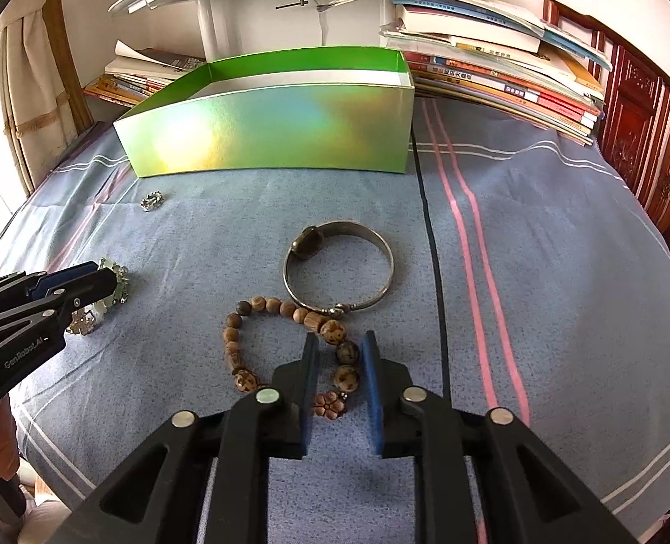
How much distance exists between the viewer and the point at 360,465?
97 mm

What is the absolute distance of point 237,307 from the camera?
14.3 cm

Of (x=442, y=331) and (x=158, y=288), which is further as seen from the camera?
(x=158, y=288)

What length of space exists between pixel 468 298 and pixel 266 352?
0.108m

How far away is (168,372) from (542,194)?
29.6 cm

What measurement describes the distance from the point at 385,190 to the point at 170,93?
0.955ft

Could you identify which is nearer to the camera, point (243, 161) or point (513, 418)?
point (513, 418)

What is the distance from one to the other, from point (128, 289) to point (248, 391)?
11.9 cm

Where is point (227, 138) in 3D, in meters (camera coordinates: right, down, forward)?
(-0.088, -0.108, 0.204)

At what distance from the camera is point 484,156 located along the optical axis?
0.229 meters

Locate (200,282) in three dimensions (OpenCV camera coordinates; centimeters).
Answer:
(-8.1, 0.7, 15.9)

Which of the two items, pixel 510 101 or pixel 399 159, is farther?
pixel 510 101

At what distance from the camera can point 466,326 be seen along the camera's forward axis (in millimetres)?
133

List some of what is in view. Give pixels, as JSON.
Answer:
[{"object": "dark wooden headboard", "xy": [648, 130]}, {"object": "thin black cord", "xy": [435, 264]}, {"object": "silver bangle", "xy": [339, 264]}, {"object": "brown wooden bead bracelet", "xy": [253, 334]}]

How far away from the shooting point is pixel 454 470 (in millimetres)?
47

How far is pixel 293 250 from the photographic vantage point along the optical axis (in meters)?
0.163

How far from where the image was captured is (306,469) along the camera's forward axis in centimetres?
9.7

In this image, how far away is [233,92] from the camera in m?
0.169
